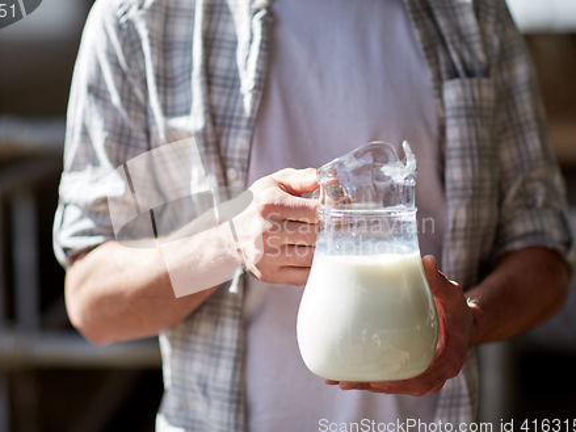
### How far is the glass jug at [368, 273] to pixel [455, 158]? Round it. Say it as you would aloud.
Twenty-nine centimetres.

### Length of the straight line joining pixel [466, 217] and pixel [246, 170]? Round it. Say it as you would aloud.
Twenty-six centimetres.

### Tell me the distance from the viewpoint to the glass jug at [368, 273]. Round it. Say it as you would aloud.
Eighty-seven centimetres.

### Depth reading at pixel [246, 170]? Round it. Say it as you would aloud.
One hundred seven centimetres.

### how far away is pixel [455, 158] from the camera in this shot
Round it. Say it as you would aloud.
One hundred ten centimetres.

